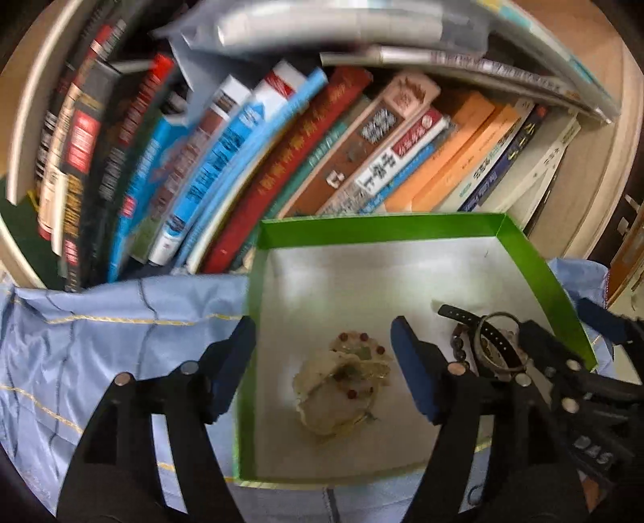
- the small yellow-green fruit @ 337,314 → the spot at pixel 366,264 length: not in the image
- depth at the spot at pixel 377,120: 6 inches
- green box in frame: 1
